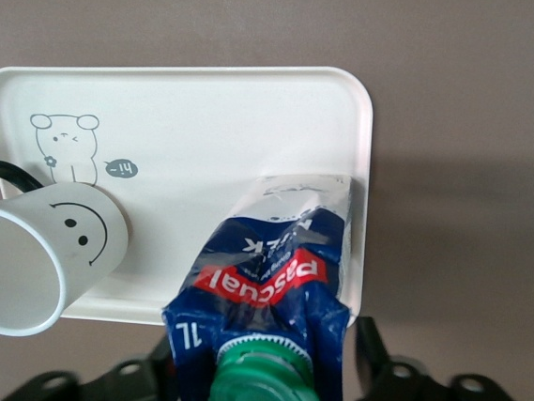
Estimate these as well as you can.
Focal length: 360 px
> Which way is the tray near (175, 140), left or right of the gripper jaws? Return JSON.
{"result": "left"}
> Which way is the cup near (63, 231), left or right of the gripper jaws? Return JSON.
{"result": "left"}
> how far till the fingertips are even with the tray near (175, 140)
(in mm) Return JSON.
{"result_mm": 139}
> Is the cup near (63, 231) still farther away than 60 mm along the line the tool tip is pointing? Return JSON.
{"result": true}
